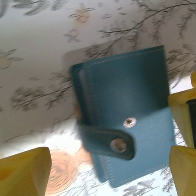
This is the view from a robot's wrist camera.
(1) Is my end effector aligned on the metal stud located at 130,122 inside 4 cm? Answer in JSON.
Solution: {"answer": true}
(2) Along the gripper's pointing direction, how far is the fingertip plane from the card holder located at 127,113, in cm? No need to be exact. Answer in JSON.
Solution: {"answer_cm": 4}
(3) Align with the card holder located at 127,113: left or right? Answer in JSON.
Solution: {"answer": "right"}
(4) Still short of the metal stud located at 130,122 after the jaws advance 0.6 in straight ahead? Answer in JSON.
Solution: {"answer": true}
